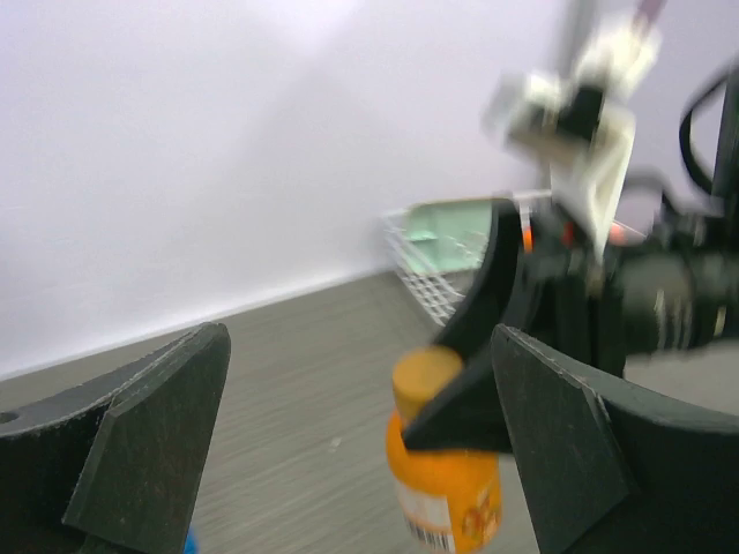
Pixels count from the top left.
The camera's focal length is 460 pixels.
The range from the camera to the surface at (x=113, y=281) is 0.687 m.
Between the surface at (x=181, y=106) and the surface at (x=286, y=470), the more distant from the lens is the surface at (x=181, y=106).
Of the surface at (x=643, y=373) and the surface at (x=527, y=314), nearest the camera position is the surface at (x=527, y=314).
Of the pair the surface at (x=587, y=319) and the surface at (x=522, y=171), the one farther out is the surface at (x=522, y=171).
